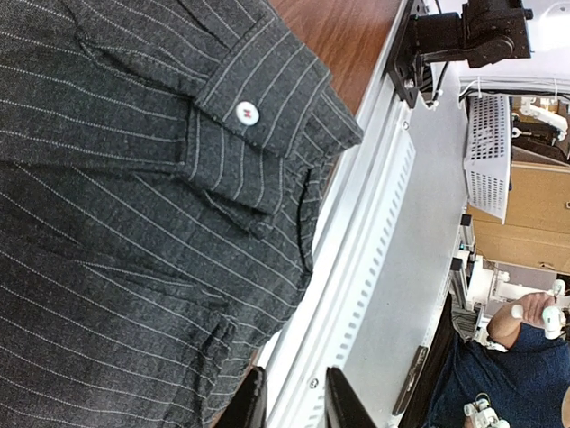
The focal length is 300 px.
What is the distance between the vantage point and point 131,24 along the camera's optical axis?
0.093 m

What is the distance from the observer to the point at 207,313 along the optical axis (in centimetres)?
14.0

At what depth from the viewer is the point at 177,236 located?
129mm

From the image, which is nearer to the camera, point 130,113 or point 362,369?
point 130,113

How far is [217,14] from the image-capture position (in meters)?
0.118

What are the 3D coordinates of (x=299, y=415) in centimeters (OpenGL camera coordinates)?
(1.2, -17.8, -22.7)

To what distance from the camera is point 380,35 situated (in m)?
0.264

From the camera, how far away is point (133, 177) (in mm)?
109

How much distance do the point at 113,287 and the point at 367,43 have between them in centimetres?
27.7

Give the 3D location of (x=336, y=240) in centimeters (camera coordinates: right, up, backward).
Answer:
(4.0, -2.0, -23.4)

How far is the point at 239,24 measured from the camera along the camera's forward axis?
12.4 cm

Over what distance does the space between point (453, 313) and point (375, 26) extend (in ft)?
2.783

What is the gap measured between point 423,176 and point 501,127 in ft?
1.157

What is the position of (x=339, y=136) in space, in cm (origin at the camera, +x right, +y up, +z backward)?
(3.3, 4.8, -18.0)

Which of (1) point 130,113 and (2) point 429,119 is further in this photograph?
(2) point 429,119

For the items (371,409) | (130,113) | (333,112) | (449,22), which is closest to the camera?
(130,113)

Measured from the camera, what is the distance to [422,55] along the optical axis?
304 mm

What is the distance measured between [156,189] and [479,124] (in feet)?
2.312

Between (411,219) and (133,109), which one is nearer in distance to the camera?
(133,109)

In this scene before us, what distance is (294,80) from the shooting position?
14.7 centimetres

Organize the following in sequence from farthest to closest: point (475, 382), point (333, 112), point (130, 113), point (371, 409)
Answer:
point (475, 382)
point (371, 409)
point (333, 112)
point (130, 113)

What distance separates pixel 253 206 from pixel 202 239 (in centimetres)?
2.9

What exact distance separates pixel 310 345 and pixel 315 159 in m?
0.143
